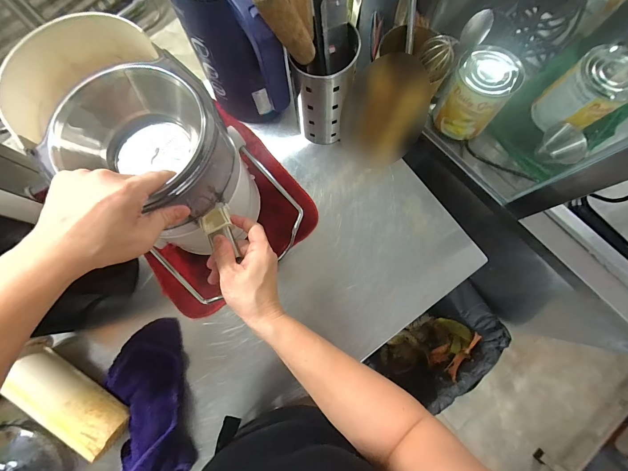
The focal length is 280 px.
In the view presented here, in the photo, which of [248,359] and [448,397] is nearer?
[248,359]

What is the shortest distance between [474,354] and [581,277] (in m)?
0.425

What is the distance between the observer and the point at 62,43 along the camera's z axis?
0.338m

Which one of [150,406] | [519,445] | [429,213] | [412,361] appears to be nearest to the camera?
[150,406]

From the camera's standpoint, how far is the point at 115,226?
22.7cm

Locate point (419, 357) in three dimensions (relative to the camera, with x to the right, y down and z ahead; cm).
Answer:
(34.2, 39.8, 92.6)

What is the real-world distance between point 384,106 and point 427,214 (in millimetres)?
207

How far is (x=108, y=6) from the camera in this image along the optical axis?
152.1 centimetres

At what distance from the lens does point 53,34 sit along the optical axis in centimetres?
32.6

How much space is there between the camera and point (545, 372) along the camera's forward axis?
4.077 ft

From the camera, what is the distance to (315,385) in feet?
0.955

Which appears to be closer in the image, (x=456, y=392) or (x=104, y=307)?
(x=104, y=307)

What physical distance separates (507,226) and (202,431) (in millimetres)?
654

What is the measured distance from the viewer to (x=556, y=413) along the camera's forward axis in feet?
4.016

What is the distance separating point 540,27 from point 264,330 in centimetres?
82.1

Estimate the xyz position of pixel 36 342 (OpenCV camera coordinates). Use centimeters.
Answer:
(-42.1, 16.3, 43.2)

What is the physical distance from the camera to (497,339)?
2.634ft

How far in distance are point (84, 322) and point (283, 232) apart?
35.9 cm

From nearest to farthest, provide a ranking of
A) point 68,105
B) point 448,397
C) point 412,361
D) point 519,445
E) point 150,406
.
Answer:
point 68,105 → point 150,406 → point 448,397 → point 412,361 → point 519,445

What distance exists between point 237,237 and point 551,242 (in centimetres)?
54.2

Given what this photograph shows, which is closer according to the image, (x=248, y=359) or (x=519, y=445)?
(x=248, y=359)

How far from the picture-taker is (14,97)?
1.039ft

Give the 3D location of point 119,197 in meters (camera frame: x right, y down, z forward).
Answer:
(-0.153, -0.030, 0.225)
